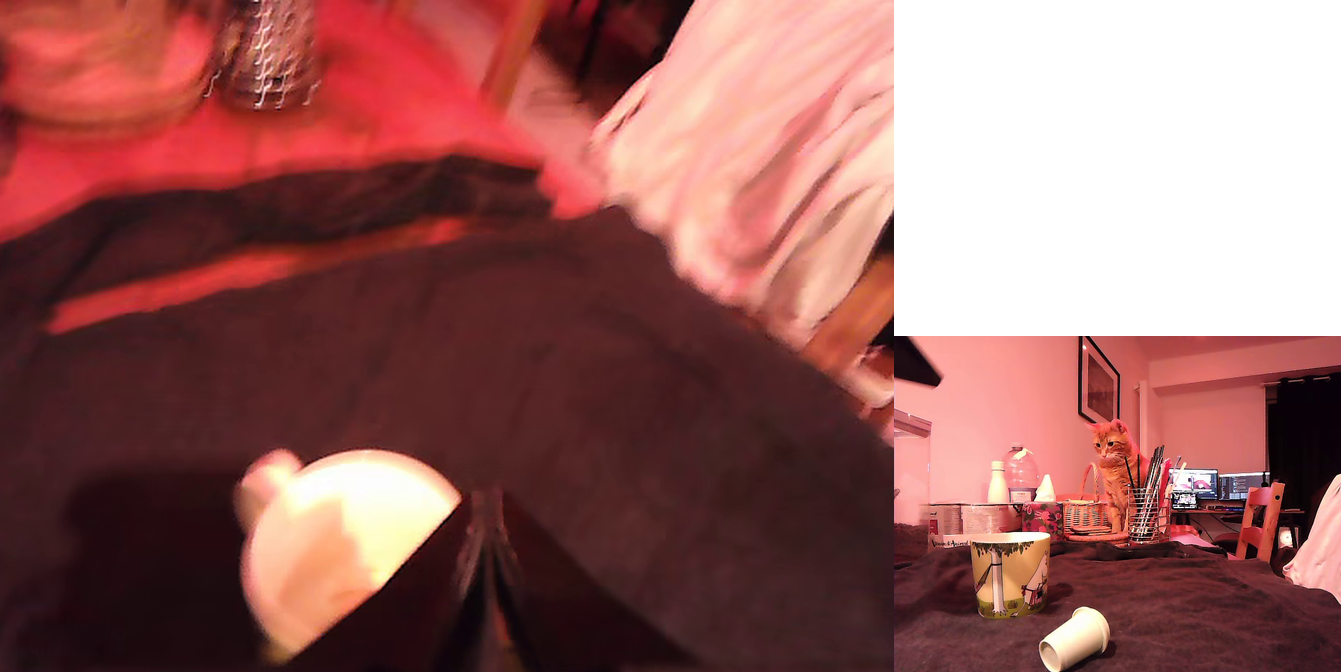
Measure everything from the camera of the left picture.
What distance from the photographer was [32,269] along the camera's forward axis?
445mm

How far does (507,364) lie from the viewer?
18.41 inches

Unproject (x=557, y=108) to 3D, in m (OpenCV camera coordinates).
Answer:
(0.322, -0.670, 2.249)

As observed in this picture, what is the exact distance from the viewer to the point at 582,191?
0.622m

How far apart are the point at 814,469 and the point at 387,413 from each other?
0.813ft

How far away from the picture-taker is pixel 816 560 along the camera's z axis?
1.303 ft

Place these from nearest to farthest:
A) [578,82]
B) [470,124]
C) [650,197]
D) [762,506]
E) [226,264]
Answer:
[762,506], [226,264], [470,124], [650,197], [578,82]

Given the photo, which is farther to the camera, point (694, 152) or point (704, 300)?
point (694, 152)

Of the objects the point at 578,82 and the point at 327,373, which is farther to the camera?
the point at 578,82

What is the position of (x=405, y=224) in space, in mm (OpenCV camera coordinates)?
(-30, -80, 547)

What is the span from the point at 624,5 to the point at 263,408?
2.374 metres

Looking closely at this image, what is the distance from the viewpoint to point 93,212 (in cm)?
47.8

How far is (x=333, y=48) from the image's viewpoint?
75.1 centimetres

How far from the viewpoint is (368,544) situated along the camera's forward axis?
1.063 feet

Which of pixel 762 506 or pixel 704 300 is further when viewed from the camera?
pixel 704 300

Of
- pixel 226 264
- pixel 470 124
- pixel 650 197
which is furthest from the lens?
pixel 650 197

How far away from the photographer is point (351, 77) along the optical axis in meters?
0.715

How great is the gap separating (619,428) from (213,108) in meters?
0.432

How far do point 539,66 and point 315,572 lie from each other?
232.9cm

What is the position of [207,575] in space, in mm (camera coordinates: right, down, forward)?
(-109, 109, 348)

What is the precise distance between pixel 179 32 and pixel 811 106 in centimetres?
53.1

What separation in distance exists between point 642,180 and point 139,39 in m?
0.469

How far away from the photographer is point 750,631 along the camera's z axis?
36.5cm
